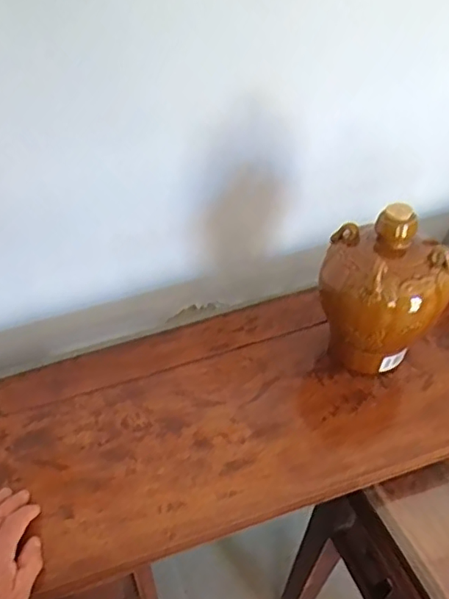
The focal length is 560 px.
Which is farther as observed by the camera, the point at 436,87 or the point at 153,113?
the point at 436,87

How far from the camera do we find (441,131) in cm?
96.2

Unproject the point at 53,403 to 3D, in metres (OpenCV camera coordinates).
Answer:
(-0.225, 0.138, 0.705)

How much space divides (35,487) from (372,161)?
0.71 m

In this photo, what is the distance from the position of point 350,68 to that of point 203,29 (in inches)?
8.54

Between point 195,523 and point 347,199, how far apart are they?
23.72 inches

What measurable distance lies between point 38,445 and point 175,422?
0.17 m

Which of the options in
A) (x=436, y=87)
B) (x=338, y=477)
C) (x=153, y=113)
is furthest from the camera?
(x=436, y=87)

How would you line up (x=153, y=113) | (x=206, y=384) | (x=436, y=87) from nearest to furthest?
1. (x=206, y=384)
2. (x=153, y=113)
3. (x=436, y=87)

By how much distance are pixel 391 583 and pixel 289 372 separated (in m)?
0.32

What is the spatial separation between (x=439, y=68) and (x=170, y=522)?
742 mm

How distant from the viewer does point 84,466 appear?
2.067ft

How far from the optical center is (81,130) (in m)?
0.80

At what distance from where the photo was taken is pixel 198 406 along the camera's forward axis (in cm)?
71.0

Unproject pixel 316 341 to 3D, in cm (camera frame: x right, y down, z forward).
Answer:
(12.6, 6.4, 79.8)

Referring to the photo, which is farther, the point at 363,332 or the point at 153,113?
the point at 153,113

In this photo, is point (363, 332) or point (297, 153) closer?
point (363, 332)

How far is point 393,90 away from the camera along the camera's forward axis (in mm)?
895

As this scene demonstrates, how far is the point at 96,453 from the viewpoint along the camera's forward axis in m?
0.64

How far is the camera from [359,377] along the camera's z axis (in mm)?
751

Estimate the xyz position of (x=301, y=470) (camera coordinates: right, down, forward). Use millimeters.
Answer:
(89, 203, 644)

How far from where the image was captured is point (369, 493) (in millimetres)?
689

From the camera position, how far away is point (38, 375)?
2.400 feet
